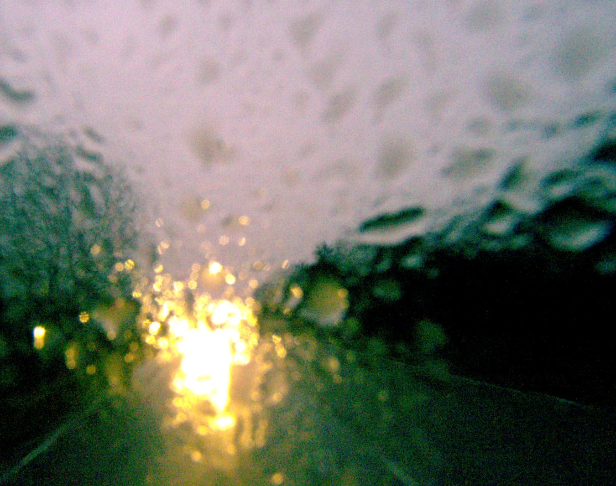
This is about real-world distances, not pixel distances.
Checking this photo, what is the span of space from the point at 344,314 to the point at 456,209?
48.6 ft

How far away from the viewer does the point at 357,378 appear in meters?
10.7

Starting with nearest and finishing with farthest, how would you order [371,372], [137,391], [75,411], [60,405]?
[75,411]
[60,405]
[137,391]
[371,372]

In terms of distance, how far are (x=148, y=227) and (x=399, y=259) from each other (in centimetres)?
2301

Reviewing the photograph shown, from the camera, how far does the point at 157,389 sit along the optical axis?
28.3ft

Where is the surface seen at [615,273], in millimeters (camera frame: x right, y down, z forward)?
(7701, 993, 13092)

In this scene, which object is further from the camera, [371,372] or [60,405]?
[371,372]

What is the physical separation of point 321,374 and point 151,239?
3343 cm

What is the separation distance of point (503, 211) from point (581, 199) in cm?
323

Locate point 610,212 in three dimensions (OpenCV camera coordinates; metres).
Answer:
(8.64, -0.68, 15.29)

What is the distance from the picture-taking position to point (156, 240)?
3995 centimetres

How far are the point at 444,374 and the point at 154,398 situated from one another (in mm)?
7453

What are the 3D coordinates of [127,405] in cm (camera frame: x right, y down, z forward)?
(-342, 305, 705)

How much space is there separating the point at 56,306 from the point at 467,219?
1258 inches

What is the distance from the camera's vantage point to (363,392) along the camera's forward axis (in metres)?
8.84

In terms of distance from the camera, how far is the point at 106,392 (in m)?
8.22

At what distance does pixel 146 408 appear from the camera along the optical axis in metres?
6.80

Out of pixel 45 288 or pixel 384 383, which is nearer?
pixel 384 383

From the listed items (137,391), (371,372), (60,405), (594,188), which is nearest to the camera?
(60,405)

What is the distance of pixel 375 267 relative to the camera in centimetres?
2804

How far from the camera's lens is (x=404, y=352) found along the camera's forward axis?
18521 millimetres

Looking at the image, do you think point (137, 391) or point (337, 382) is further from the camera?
point (337, 382)

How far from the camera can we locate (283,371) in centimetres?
1179
